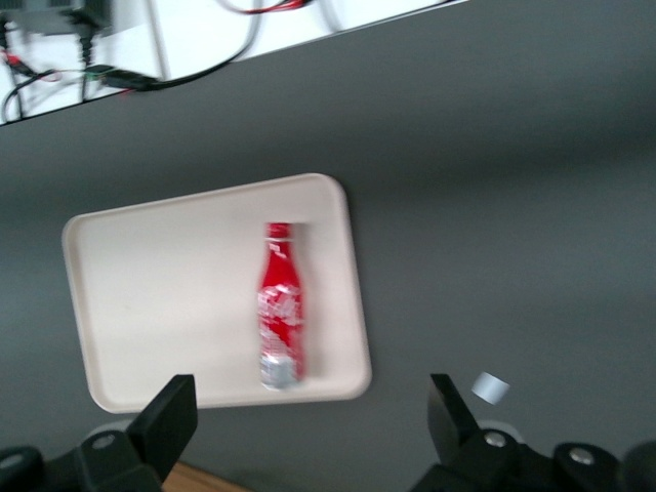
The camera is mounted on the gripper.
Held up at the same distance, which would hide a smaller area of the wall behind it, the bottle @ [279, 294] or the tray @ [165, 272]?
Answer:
the bottle
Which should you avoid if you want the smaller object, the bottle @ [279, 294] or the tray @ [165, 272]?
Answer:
the tray
